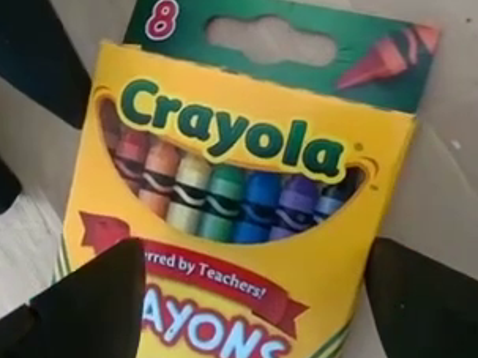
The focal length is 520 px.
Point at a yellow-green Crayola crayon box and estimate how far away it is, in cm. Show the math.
Position in the image: (240, 153)
Edge pixels: (71, 195), (364, 259)
Size in the image = sqrt((364 - 71)^2 + (259 - 195)^2) = 300 px
True size: about 6.9 cm
Distance from the camera = focal length * true size / size in the image = 520 * 6.9 / 300 = 12.0 cm
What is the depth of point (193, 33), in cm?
12.2
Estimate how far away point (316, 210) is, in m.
0.106
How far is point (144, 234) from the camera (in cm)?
11.8
